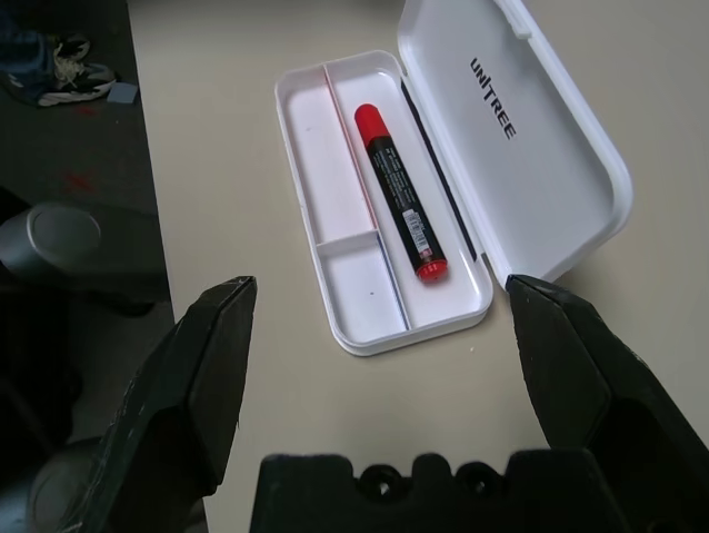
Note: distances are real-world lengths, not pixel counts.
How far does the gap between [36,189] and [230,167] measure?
47.23 inches

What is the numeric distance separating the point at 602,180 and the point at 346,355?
143mm

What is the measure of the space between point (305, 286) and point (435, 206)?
9.0 cm

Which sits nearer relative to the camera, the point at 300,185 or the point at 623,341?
the point at 623,341

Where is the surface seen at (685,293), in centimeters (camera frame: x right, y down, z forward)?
(17.7, 1.4, 23.4)

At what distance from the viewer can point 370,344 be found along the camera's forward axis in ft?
0.73

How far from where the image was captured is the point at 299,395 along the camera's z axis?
225 millimetres

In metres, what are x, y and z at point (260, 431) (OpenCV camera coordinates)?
(-0.047, 0.083, 0.219)

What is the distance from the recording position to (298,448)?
215 mm

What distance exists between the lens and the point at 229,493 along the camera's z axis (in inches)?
8.21

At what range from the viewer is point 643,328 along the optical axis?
8.98 inches

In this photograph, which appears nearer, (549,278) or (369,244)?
(549,278)

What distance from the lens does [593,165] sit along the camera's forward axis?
0.17 metres

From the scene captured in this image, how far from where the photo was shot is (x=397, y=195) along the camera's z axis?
0.25m

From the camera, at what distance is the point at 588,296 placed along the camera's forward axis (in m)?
0.24

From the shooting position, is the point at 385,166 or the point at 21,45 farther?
the point at 21,45

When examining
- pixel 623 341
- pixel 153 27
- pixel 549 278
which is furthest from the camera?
pixel 153 27

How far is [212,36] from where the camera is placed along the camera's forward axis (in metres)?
0.33

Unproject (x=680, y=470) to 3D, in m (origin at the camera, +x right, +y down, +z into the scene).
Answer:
(0.049, 0.031, 0.066)

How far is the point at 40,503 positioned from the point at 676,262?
437 mm

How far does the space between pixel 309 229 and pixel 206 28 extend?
0.20 m

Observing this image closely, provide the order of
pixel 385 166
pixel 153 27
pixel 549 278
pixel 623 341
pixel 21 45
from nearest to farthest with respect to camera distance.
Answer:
1. pixel 549 278
2. pixel 623 341
3. pixel 385 166
4. pixel 153 27
5. pixel 21 45

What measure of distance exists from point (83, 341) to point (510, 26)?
111.2 cm
